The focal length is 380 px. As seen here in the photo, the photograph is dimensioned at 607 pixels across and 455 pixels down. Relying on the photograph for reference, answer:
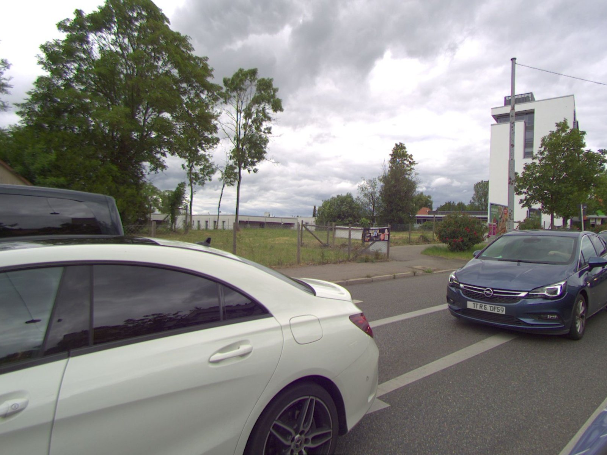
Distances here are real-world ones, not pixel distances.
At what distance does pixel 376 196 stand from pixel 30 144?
4774cm

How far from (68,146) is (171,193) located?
6884 millimetres

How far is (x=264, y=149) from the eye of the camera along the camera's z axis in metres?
31.5

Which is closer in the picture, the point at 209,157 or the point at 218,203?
the point at 209,157

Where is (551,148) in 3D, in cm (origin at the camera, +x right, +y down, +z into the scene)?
(1768, -545, 2632)

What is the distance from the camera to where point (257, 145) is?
104ft

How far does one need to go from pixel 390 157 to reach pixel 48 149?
177 feet

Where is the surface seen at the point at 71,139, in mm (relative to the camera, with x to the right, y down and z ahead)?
(-13130, -4817, 21698)

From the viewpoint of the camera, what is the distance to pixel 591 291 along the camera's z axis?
5.20 meters

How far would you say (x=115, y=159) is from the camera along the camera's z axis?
26574mm

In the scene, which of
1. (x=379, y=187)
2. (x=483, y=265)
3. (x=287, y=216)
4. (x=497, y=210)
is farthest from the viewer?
(x=287, y=216)

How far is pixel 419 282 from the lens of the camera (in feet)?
32.2

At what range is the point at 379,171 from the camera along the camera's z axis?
59.1 m

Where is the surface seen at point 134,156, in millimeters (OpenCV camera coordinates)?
(-11060, -4459, 24949)

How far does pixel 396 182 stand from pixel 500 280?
5535 centimetres

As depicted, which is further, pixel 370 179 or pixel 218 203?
pixel 370 179

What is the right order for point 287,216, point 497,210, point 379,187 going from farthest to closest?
point 287,216, point 379,187, point 497,210

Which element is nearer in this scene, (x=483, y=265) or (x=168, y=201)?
(x=483, y=265)

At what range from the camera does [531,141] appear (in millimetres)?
70189

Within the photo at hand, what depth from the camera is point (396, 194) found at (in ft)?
191

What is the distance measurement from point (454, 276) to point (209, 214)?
63.1m

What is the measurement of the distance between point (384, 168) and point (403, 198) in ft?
20.0

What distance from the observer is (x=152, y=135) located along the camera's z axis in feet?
76.5
